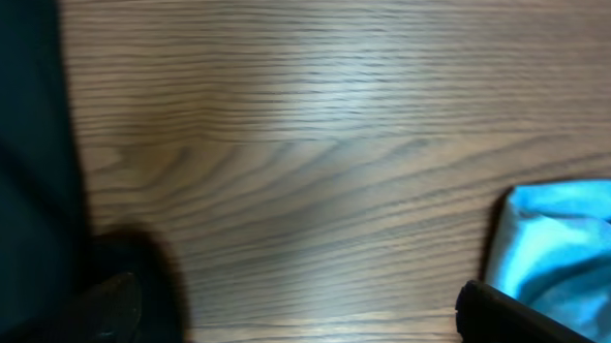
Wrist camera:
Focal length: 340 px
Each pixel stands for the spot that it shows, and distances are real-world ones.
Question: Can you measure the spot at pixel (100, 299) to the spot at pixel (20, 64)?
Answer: approx 0.16 m

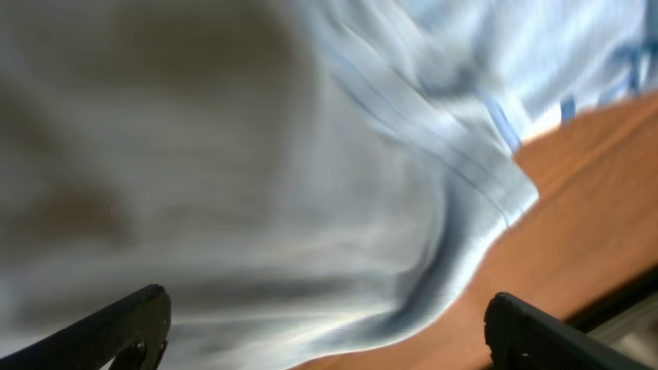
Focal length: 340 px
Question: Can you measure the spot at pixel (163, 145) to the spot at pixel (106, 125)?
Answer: approx 0.02 m

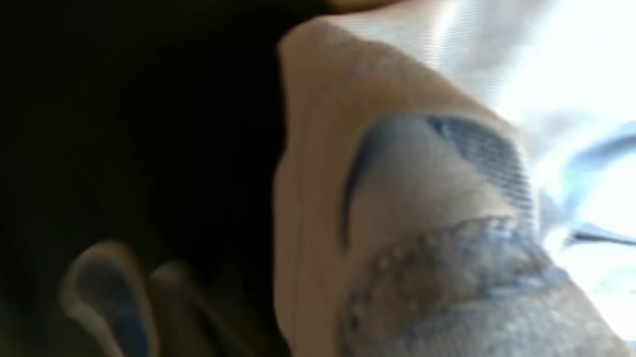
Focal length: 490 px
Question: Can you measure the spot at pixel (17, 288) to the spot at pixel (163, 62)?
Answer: approx 0.11 m

